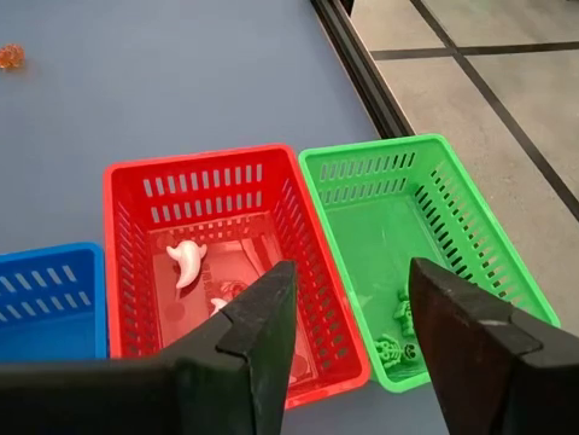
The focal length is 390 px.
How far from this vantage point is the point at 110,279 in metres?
0.196

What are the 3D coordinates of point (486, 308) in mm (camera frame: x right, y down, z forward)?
(37, 17, 72)

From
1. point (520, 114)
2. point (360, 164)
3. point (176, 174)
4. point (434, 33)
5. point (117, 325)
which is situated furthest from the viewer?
point (434, 33)

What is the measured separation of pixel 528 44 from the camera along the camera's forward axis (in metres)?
2.092

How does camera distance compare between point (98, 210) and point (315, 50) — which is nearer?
point (98, 210)

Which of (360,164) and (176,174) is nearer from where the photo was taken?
(176,174)

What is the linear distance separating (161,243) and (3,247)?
3.87 inches

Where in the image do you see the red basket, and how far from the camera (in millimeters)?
(220, 259), 269 millimeters

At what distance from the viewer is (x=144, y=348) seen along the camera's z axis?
20.9cm

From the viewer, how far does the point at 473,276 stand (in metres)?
0.261

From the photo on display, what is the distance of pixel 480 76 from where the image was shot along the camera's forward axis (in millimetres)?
1865

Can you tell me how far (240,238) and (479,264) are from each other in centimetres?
16.4

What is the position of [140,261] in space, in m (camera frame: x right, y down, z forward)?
(-0.088, 0.026, 0.239)

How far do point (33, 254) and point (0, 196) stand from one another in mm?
113

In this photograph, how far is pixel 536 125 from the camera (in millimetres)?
1706

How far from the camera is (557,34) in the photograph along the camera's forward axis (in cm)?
220.0

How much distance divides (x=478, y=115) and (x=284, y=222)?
171.9cm

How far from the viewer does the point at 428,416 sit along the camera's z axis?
227 mm
